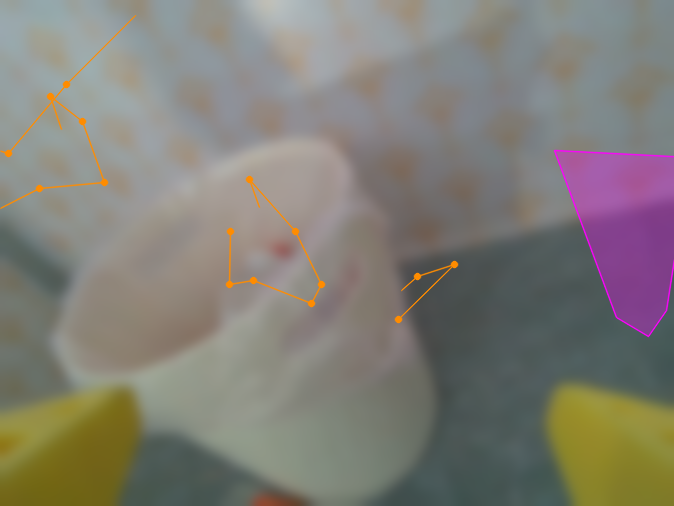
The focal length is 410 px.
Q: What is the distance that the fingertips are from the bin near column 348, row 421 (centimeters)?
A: 23.2 cm
